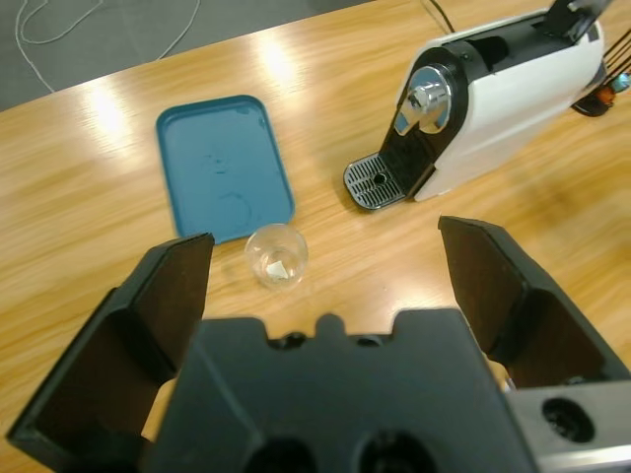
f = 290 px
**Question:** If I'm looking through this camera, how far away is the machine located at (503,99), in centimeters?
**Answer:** 27.7 cm

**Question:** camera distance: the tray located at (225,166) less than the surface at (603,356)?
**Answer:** no

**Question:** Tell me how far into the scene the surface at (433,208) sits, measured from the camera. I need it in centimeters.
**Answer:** 46.6 cm

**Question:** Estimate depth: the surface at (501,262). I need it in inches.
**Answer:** 3.2 in

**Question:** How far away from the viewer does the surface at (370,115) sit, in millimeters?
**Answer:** 503 mm

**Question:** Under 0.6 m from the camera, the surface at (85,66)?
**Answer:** no

